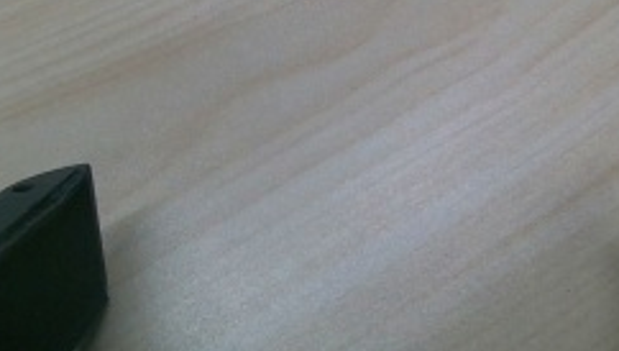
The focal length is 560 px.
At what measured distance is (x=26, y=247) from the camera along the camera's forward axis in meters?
0.066

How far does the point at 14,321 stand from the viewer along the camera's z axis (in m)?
0.064

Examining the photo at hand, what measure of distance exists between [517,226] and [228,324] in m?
0.054

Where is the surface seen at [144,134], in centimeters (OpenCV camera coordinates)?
(-3.2, -0.8, 10.8)

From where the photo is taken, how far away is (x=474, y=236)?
0.100m

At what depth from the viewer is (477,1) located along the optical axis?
0.401 feet

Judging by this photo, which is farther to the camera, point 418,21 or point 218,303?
point 418,21

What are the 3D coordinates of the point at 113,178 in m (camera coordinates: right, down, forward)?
(-0.037, 0.000, 0.104)

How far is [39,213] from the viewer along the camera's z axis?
0.228ft

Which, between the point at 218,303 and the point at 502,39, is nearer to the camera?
the point at 218,303

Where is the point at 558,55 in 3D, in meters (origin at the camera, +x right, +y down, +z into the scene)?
(0.053, -0.026, 0.116)

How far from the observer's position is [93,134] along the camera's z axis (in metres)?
0.108

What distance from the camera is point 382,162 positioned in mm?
106

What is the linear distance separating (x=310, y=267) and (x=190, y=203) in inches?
0.99

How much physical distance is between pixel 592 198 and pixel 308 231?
0.053 meters

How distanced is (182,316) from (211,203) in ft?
0.067

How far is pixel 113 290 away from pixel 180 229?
15 mm

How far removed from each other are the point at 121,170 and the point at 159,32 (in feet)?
0.108

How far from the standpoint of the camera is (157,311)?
0.094 meters

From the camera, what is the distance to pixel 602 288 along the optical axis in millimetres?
96

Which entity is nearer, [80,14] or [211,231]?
[211,231]
